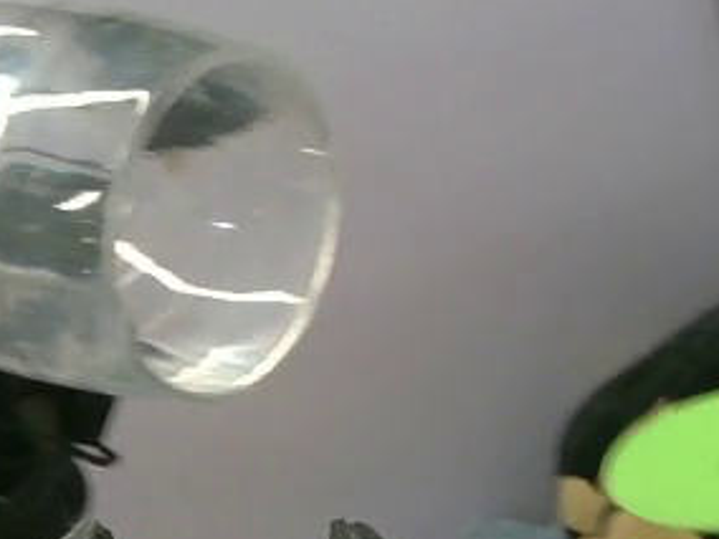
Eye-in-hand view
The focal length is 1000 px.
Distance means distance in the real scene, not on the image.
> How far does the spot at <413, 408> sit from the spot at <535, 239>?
About 180 millimetres, straight-line.
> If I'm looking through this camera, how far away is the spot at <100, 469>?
Roughly 815 millimetres from the viewpoint.
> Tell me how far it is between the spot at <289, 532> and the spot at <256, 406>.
The distance is about 124 millimetres.
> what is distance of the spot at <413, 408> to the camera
884 millimetres from the camera.
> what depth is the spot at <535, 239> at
It's about 891 millimetres away.
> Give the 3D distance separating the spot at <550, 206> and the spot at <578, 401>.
Close to 182 millimetres.
